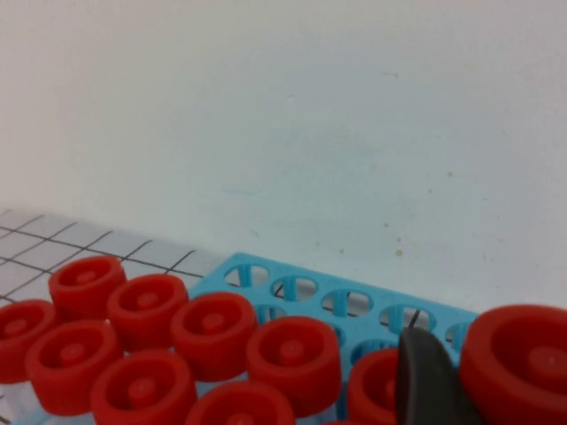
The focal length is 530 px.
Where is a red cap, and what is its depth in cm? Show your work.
Pixel: (213, 327)
Edges: (172, 337), (249, 337)
Apparent span = 249 - 172 = 77 px
Actual span ≈ 2.6 cm
Depth = focal length × actual span / apparent span = 530 × 2.6 / 77 = 17.9 cm
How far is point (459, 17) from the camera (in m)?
0.296
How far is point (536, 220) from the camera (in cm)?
31.9
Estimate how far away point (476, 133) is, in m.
0.316
